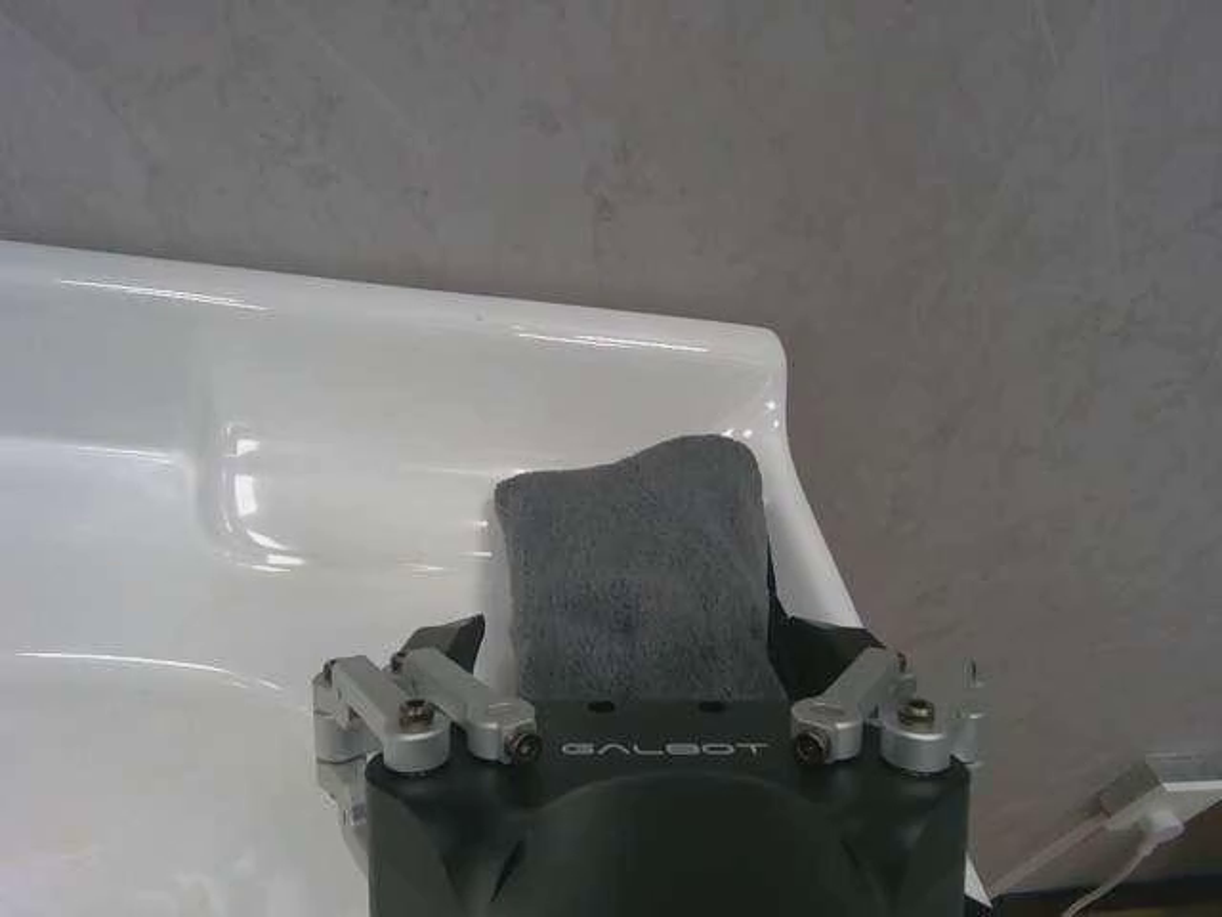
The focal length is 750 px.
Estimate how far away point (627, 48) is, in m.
0.248
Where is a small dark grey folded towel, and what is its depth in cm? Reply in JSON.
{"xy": [638, 566], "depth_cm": 22.0}
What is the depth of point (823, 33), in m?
0.254
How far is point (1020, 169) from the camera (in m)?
0.298
